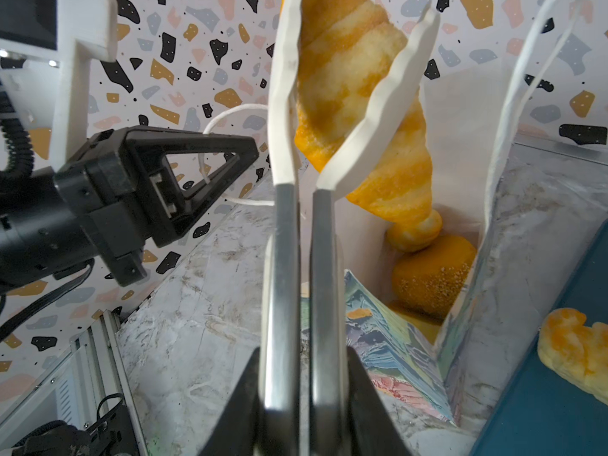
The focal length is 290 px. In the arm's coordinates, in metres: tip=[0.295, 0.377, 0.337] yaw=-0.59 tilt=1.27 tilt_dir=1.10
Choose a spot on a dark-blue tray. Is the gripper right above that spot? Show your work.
Dark-blue tray: at (546, 419)
Spot straight below the gripper: (300, 362)
Offset right in the picture ~ 0.134 m
Offset up in the picture ~ 0.019 m, ignoring height (the point only appears below the landing spot because of the viewpoint)
Picture right, in the arm's axes = (cos(yaw), sin(yaw)) = (cos(-0.59), sin(-0.59)) = (0.831, -0.556)
Picture up, in the arm's axes = (-sin(yaw), cos(yaw)) = (0.556, 0.831)
Move = offset right * picture right + offset up * picture up = 0.134 * (0.831, -0.556) + 0.019 * (0.556, 0.831) = (0.122, -0.059) m
New position = tip + move = (0.295, 0.377) + (0.122, -0.059) = (0.417, 0.318) m
Distance to move = sqrt(0.122**2 + (-0.059)**2) = 0.136 m
Lined up (within 0.02 m)? 0.136 >= 0.02, so no
